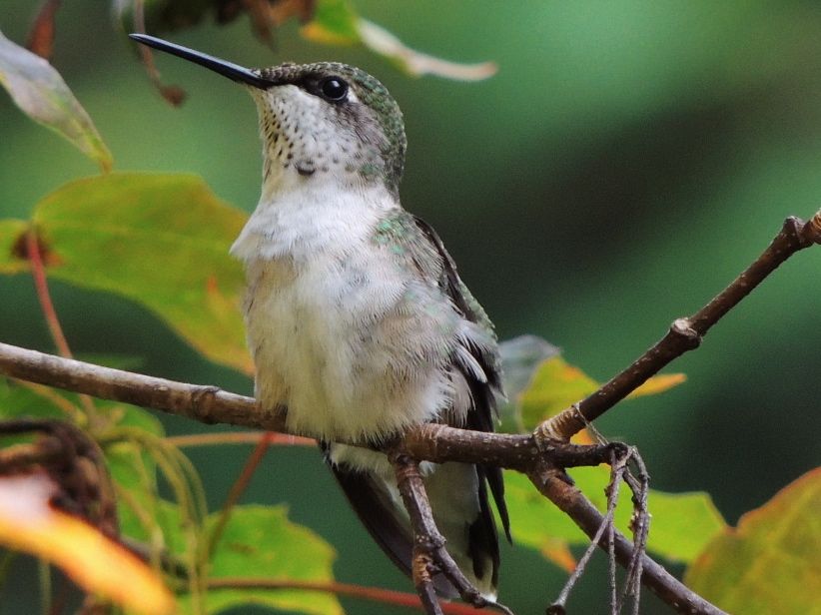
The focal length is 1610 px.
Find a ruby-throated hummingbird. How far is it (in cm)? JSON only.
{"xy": [364, 307], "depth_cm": 18.4}
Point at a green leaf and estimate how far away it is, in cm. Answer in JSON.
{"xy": [154, 252], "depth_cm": 19.5}
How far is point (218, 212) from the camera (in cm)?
18.8
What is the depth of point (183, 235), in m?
0.192
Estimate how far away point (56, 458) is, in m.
0.172
